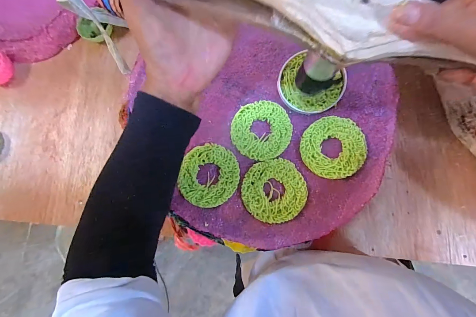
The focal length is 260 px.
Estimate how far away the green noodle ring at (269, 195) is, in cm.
32.6
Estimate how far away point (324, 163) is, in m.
0.323
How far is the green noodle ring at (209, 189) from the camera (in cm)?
33.3
